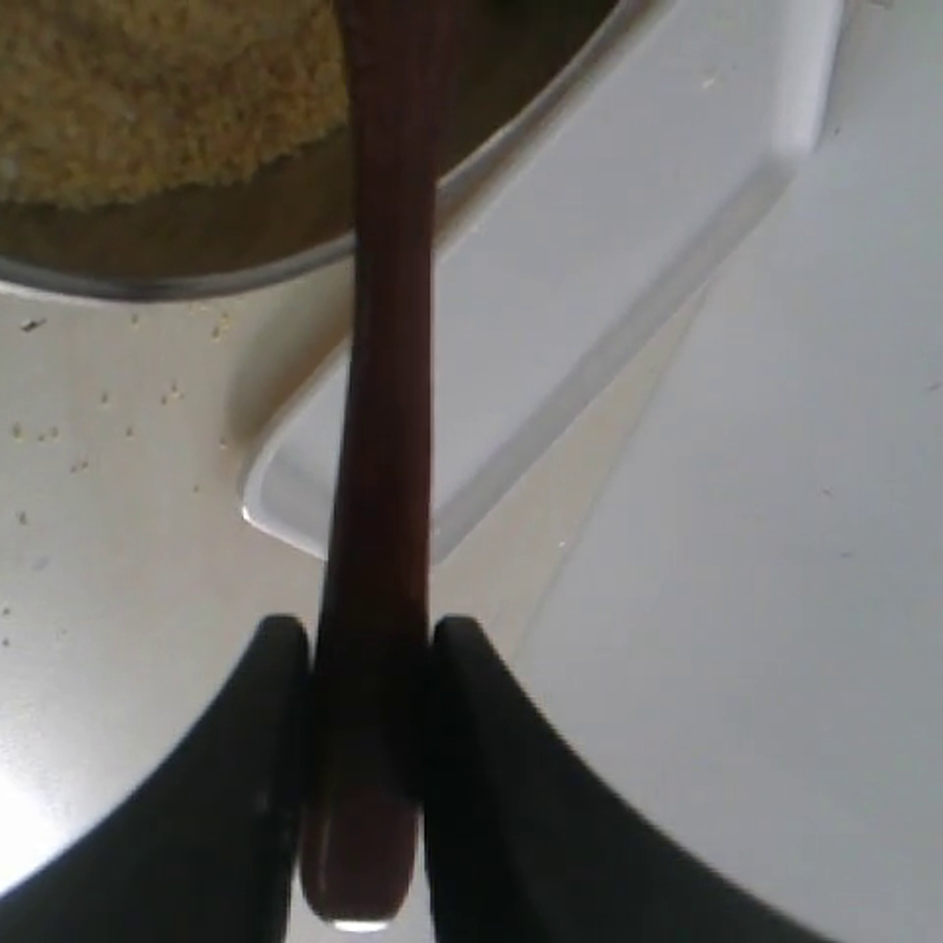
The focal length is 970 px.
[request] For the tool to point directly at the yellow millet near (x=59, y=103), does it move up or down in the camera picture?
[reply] Up
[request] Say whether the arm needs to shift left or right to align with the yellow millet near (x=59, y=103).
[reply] Left
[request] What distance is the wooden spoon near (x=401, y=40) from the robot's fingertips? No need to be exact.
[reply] 0.08 m
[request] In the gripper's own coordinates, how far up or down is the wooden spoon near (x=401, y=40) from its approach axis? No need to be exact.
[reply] Up by 0.07 m
